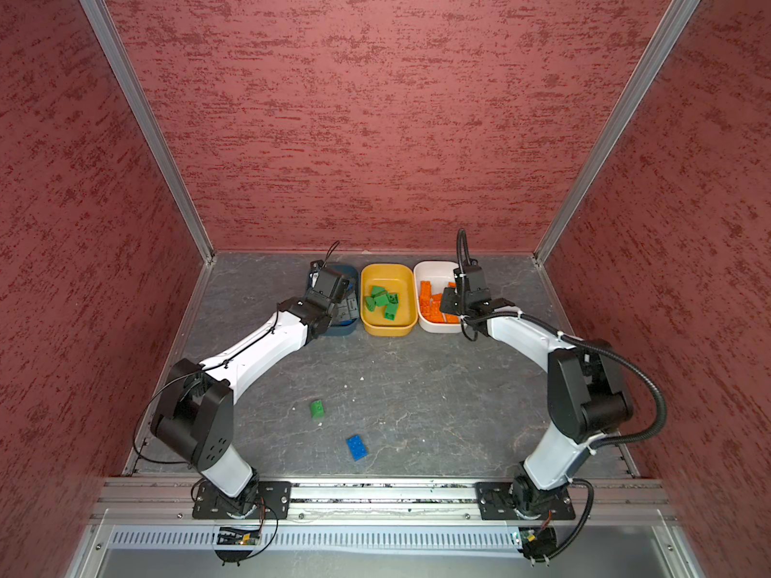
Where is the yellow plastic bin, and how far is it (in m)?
(398, 279), 1.137 m
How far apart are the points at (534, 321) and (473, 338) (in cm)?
21.7
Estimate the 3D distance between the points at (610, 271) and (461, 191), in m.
0.460
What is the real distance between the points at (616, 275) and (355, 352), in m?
0.719
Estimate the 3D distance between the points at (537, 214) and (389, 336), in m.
0.633
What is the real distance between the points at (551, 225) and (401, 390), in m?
0.752
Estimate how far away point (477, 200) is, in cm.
109.1
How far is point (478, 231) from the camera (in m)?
1.189
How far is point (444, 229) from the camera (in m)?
1.184
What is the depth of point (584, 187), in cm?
103.3
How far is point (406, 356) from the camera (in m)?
0.989
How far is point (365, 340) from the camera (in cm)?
102.2
